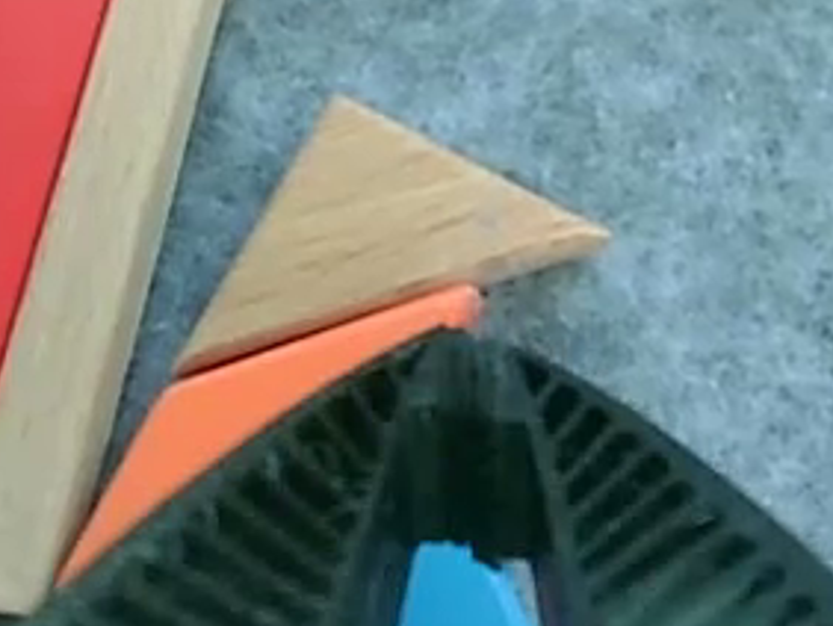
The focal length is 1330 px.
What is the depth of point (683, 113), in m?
0.156
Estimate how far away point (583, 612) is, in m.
0.089
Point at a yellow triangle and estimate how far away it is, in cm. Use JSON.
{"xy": [379, 219], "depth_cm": 14.2}
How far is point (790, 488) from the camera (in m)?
0.146
